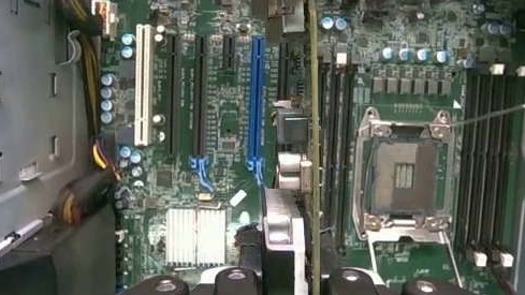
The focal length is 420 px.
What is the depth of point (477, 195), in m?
0.327
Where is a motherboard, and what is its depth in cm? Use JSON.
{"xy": [419, 58], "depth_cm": 31.2}
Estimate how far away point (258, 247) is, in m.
0.136
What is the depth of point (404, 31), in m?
0.318
